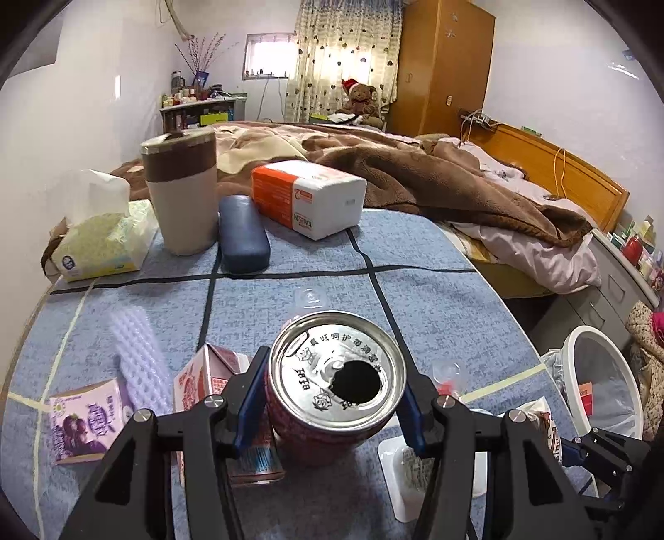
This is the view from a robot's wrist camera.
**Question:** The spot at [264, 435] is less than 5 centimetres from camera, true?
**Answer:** No.

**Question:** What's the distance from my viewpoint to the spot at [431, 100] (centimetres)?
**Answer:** 142.0 centimetres.

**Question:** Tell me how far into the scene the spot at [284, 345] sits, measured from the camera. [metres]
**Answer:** 0.084 metres.

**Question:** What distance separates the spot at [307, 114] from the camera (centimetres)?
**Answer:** 202.0 centimetres.

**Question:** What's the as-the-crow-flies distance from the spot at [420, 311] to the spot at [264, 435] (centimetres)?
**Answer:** 18.4 centimetres.

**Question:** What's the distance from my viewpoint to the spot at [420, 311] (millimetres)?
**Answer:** 232 millimetres.

